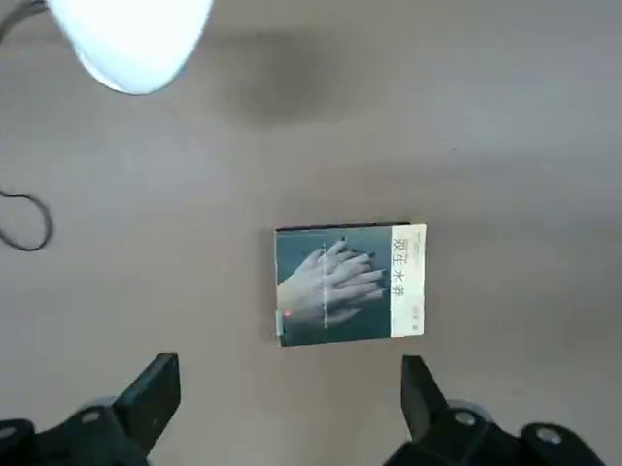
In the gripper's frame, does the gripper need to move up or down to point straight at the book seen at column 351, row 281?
It's down in the gripper's frame.
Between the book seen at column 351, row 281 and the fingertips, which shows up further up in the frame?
In the frame, the book seen at column 351, row 281 appears further up.
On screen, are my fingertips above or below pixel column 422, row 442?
The fingertips appear above pixel column 422, row 442 in the image.
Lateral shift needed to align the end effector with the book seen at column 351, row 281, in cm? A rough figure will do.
6cm right, more or less.
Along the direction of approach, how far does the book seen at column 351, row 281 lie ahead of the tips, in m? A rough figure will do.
The book seen at column 351, row 281: 0.37m.
